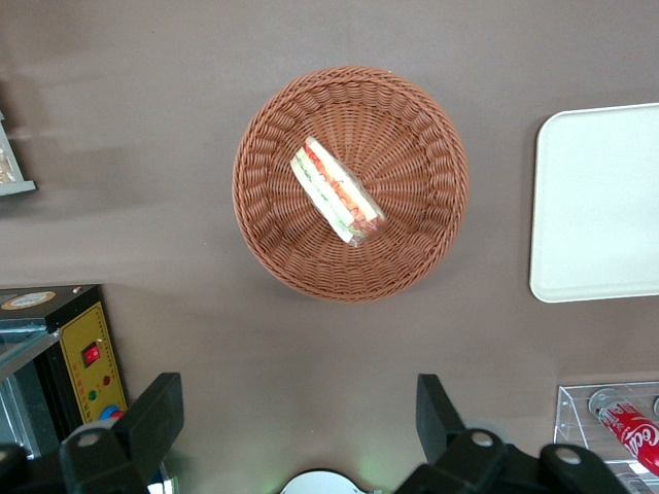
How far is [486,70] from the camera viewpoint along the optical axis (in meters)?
0.506

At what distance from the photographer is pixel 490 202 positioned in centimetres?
55.1

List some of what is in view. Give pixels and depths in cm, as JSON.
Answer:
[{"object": "basket", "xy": [277, 154], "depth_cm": 52.9}, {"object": "sandwich", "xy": [338, 191], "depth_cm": 45.2}]

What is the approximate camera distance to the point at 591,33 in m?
0.491

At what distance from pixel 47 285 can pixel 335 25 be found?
21.98 inches

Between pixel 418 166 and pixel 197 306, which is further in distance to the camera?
pixel 197 306

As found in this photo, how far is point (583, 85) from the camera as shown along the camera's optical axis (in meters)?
0.507

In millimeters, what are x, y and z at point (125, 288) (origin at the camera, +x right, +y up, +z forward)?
(-313, -55, 600)

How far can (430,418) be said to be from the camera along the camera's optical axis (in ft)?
0.408

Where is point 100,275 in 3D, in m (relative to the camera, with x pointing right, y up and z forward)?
(-0.347, -0.034, 0.595)

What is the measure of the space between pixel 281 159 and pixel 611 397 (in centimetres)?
60.9

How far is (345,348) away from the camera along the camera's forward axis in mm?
618

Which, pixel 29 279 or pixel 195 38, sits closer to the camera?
pixel 195 38

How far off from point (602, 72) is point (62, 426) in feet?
2.707

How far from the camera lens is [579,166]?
0.534 meters

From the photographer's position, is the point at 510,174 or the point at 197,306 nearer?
the point at 510,174

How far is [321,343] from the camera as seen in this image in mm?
617

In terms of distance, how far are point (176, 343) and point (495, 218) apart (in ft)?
1.683
